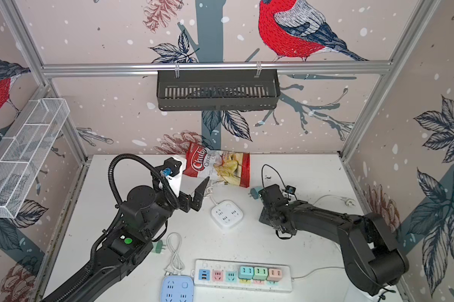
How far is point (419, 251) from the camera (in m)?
0.840
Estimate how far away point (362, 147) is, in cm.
117.6
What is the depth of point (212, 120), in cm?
115.3
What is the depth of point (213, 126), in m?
1.173
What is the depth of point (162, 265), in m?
0.907
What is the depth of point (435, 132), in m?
0.756
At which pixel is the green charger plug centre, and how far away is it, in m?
(260, 273), 0.820 m
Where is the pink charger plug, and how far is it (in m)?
(275, 274), 0.818 m
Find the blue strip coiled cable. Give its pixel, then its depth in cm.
(177, 264), 90.3 cm
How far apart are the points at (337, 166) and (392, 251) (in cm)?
74.5
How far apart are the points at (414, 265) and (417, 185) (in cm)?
25.7
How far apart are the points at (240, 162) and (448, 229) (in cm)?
68.1
